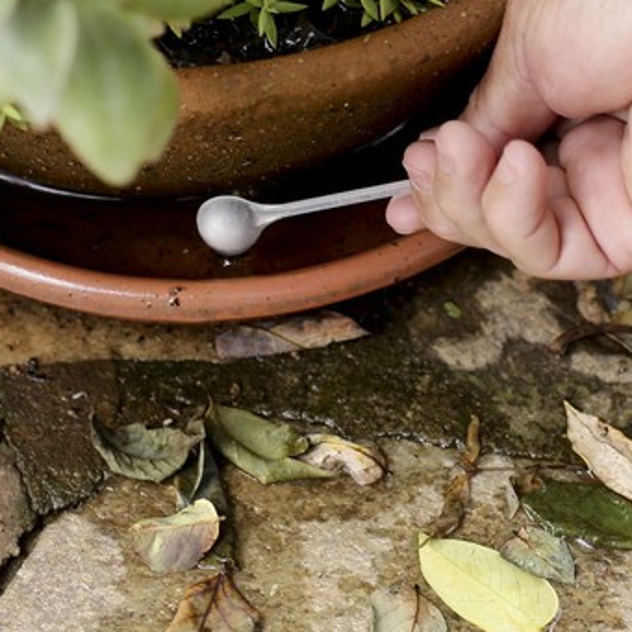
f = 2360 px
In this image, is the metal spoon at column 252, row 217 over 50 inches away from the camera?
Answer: no
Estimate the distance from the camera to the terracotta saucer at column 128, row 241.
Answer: 34.6 inches
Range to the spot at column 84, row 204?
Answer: 35.0 inches
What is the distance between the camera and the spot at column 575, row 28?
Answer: 30.5 inches
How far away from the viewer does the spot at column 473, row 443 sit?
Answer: 33.1 inches
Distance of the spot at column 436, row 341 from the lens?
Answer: 34.4 inches
